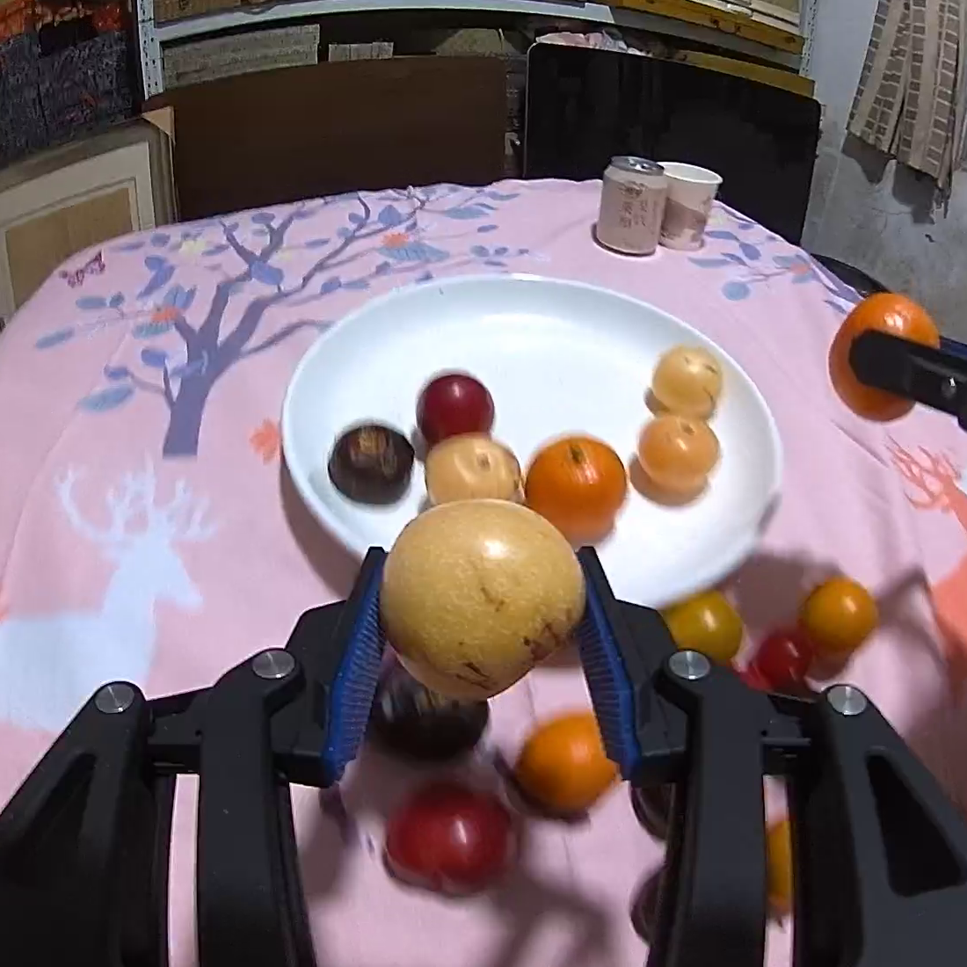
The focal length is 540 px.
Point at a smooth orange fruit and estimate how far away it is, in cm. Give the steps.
Pixel: (577, 483)
Endpoints: (539, 452), (616, 515)
Span in the image = √((616 - 539)² + (515 - 452)²) = 99 px
Physical span ≈ 4.2 cm
Distance from the camera = focal length · physical span / span in the image = 540 · 4.2 / 99 = 22.9 cm
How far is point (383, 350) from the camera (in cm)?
32.3
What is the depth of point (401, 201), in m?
0.564
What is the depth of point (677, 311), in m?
0.423
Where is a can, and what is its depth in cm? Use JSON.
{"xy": [636, 185], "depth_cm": 45.9}
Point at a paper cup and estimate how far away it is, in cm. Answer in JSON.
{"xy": [694, 185], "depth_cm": 47.4}
